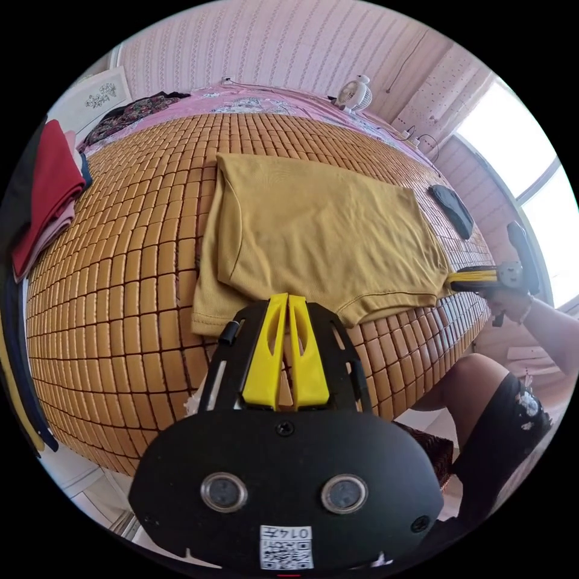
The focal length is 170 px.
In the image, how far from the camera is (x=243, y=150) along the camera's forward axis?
1.102 ft

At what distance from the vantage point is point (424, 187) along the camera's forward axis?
1.888ft

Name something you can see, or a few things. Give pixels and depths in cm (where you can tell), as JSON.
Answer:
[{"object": "small white fan", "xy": [354, 94]}, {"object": "pink wall", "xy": [283, 42]}, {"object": "bamboo mat", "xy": [120, 289]}, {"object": "deep yellow short sleeve", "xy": [313, 235], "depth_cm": 28.2}]

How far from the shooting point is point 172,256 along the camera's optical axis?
0.686ft

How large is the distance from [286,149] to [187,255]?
1.370ft

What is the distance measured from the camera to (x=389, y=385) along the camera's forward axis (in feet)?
0.756

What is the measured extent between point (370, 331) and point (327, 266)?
12.4 centimetres

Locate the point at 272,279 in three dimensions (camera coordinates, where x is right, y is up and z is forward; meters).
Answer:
(-0.026, 0.023, 0.239)

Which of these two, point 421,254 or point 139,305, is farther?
point 421,254

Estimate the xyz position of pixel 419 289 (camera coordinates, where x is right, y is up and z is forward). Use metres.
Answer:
(0.276, 0.012, 0.303)

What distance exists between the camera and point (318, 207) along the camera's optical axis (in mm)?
312

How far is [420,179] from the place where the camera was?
59.9 cm

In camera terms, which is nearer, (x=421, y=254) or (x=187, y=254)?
(x=187, y=254)

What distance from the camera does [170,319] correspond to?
0.612 ft

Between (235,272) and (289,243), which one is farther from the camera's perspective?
(289,243)

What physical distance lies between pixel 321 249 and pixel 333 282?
61 millimetres

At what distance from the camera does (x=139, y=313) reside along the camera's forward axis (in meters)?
0.178

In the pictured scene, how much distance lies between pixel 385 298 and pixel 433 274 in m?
0.210
